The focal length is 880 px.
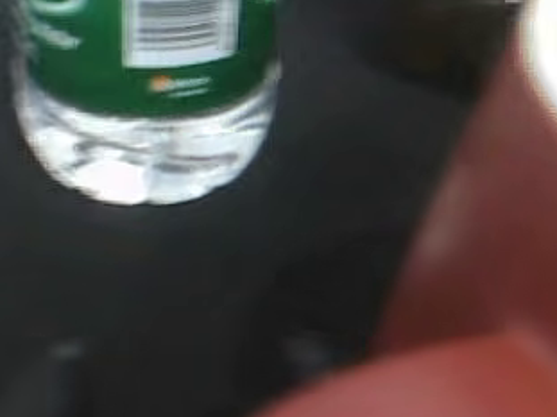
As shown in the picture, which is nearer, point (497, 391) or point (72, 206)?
point (497, 391)

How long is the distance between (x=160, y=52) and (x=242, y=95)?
2.5cm

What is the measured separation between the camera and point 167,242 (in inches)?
7.01

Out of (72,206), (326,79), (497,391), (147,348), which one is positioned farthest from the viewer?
(326,79)

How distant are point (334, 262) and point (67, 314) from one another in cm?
5.4

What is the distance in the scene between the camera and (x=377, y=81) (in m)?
0.235

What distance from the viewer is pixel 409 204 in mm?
196

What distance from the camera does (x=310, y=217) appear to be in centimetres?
18.9

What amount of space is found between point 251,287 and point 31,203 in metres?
0.051

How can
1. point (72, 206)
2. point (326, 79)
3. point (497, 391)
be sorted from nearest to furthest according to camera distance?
point (497, 391) < point (72, 206) < point (326, 79)

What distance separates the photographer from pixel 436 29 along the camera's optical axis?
0.231 metres

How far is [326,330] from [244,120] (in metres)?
0.048

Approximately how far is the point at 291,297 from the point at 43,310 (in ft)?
0.153

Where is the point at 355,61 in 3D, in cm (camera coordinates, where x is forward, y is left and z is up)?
(24.3, -2.1, 4.0)

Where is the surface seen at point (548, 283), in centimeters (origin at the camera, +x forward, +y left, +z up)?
(8.5, -2.4, -0.7)

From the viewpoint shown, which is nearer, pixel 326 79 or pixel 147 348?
pixel 147 348

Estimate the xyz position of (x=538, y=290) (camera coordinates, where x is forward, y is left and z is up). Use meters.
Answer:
(0.087, -0.024, -0.008)

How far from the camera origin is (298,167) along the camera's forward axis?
0.202m

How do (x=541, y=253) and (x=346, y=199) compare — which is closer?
(x=541, y=253)

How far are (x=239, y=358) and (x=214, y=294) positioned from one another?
0.64 inches

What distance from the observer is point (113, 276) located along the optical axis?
0.169m

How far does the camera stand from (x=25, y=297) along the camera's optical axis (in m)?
0.162

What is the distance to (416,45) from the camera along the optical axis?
0.777 feet
